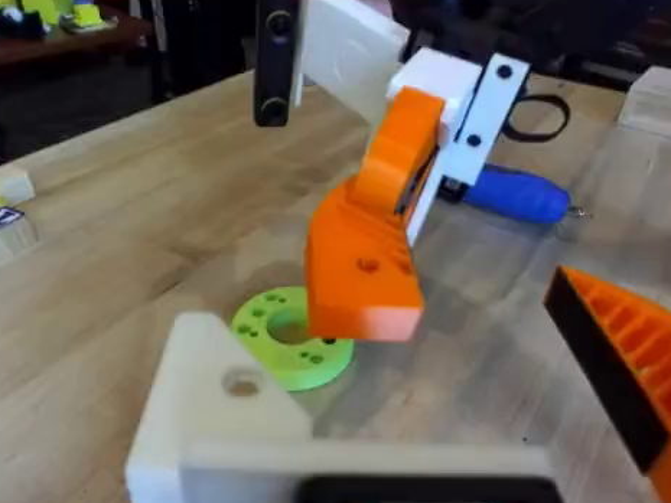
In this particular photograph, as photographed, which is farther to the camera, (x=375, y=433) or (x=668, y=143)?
(x=668, y=143)

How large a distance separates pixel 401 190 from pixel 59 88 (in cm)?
312.5

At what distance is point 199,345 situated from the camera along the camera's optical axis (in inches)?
4.61

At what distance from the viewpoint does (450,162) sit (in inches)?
12.14

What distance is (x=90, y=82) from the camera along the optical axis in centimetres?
289.6

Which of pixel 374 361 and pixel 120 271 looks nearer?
pixel 374 361

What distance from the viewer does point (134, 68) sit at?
3.091 meters

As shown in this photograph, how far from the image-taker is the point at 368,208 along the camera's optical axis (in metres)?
0.218

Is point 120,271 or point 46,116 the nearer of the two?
point 120,271

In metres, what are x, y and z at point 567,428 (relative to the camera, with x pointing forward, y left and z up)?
(0.343, -0.148, -0.114)

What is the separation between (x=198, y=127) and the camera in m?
0.684

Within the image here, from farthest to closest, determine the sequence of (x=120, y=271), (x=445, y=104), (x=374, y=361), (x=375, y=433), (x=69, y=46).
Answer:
1. (x=69, y=46)
2. (x=120, y=271)
3. (x=374, y=361)
4. (x=375, y=433)
5. (x=445, y=104)

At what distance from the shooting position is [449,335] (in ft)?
1.329

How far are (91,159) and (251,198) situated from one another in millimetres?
211

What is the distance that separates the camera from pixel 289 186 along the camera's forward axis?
1.876 ft

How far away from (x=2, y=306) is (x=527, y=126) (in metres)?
0.655

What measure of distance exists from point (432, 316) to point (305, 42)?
0.226m

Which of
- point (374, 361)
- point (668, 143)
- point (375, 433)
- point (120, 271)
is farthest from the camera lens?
point (668, 143)

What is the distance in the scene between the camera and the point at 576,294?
15.1cm

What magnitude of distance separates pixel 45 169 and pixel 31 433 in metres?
0.361

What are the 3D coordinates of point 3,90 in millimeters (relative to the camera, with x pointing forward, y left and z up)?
(2756, 1790, 872)

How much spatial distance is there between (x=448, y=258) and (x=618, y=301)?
0.342m

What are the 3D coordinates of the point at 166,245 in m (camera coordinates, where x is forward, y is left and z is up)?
(0.477, 0.156, 0.005)
